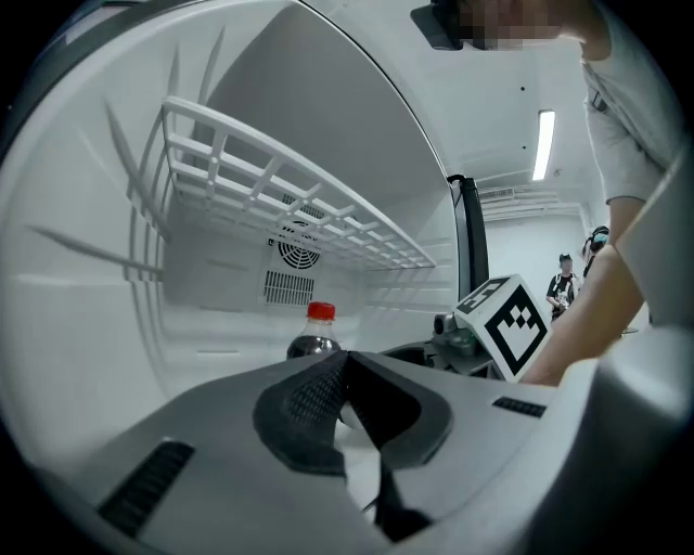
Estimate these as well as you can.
Prompt: What is the depth value of the spot at pixel x=446, y=389? Answer in mm. Tell me briefly.
Response: The spot at pixel x=446, y=389 sits about 57 millimetres away.

Prompt: Work out whether the spot at pixel x=296, y=369 or the spot at pixel x=359, y=182 is the more distant one. Tell me briefly.
Response: The spot at pixel x=359, y=182 is the more distant one.

Prompt: Give an estimate of the distance between the spot at pixel x=380, y=152 and the spot at pixel x=296, y=369. Answer in mm. Tell me briefly.
Response: About 295 millimetres apart.

Prompt: Estimate the distance from the camera to the spot at pixel x=483, y=340. Answer in mm. Tell me briefly.
Response: The spot at pixel x=483, y=340 sits about 98 millimetres away.

